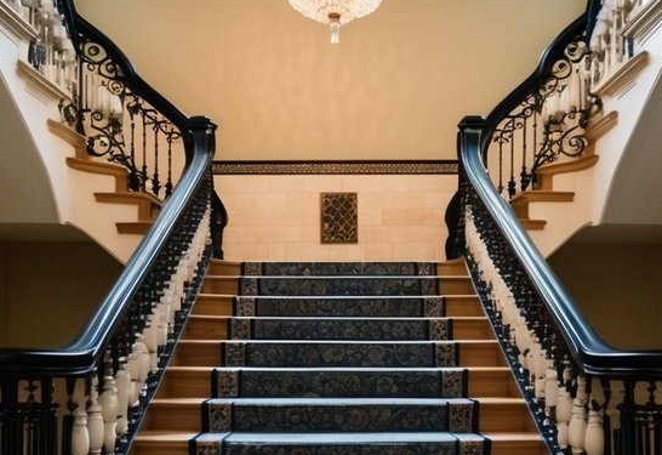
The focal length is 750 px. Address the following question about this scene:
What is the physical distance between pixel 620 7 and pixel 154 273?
10.1 feet

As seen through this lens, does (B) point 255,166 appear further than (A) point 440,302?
Yes

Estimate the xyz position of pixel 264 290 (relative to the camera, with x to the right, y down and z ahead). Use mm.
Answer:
(-430, 424, 4920)

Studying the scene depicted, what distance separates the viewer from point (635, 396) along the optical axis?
258cm

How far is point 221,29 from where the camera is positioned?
7.07 m

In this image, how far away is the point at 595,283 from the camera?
6.05 meters

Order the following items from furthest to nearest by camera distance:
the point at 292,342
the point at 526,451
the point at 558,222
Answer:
the point at 558,222, the point at 292,342, the point at 526,451

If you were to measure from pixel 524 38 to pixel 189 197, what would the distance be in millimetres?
3942

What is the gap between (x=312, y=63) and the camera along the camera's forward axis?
23.0 feet

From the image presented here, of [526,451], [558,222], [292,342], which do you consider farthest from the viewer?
[558,222]

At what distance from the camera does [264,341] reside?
4.15 meters

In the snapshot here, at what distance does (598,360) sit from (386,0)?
205 inches

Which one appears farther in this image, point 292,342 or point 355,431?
point 292,342

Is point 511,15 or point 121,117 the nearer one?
point 121,117

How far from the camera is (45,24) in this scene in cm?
457

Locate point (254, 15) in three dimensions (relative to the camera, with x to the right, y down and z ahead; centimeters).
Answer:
(-68, -185, 706)

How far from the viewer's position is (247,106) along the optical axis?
6939 millimetres

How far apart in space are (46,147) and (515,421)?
3.08m

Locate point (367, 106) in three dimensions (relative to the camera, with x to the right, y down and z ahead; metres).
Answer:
(0.33, -1.05, 6.93)

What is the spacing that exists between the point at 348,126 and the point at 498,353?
3401mm

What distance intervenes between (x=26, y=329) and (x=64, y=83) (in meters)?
2.23

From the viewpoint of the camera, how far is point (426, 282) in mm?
4870

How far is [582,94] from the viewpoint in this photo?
199 inches
